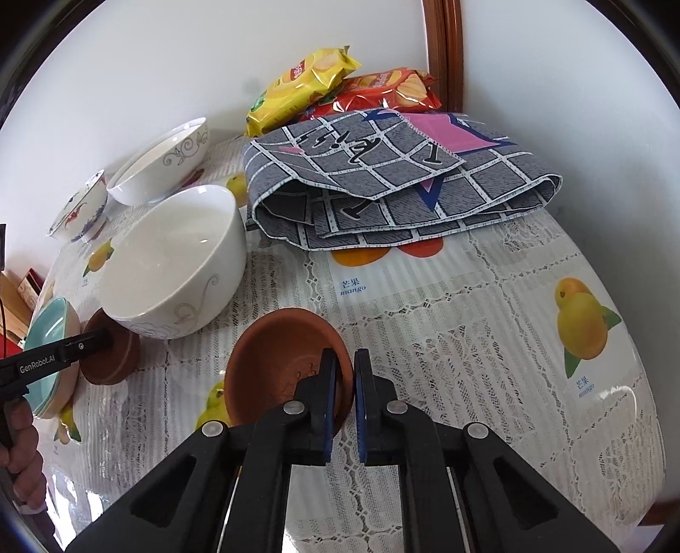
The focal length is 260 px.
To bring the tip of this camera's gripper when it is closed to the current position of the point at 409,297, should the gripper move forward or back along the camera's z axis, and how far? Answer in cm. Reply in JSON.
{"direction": "forward", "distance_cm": 3.4}

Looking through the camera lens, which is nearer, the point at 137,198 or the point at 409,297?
the point at 409,297

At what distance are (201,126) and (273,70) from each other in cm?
18.4

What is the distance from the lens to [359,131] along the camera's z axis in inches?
8.81

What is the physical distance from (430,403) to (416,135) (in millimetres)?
228

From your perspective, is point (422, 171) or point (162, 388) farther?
point (422, 171)

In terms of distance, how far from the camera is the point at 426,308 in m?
0.157

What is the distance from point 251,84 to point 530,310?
0.525m

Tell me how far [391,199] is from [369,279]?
6.6cm

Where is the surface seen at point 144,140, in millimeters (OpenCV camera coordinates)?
(-401, -300, 343)

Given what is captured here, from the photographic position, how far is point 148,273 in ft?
0.566

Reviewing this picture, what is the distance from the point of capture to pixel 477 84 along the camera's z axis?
1.060 ft

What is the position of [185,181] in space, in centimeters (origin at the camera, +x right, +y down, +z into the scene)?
(-23.9, -16.3, 31.4)

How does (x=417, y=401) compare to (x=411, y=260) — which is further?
(x=411, y=260)

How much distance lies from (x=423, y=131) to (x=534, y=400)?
0.794 feet

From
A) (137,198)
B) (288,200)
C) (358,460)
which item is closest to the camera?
(358,460)

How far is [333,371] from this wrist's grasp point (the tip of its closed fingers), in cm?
3.1

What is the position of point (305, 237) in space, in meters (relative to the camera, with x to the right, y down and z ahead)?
(-0.027, -0.036, 0.175)

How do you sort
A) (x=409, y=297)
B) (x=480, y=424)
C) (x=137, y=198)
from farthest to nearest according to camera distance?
(x=137, y=198) > (x=409, y=297) > (x=480, y=424)

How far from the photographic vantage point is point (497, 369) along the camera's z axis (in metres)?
0.128

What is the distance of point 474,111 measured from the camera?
37.4 centimetres

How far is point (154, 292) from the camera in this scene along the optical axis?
0.172 m

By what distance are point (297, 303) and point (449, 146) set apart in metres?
0.192

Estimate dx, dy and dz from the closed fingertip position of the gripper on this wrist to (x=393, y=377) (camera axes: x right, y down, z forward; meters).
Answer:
(0.025, 0.011, 0.008)

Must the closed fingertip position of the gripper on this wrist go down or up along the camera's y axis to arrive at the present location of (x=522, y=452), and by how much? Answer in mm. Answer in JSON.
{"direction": "down", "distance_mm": 51}

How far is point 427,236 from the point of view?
0.179m

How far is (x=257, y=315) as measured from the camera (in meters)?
0.173
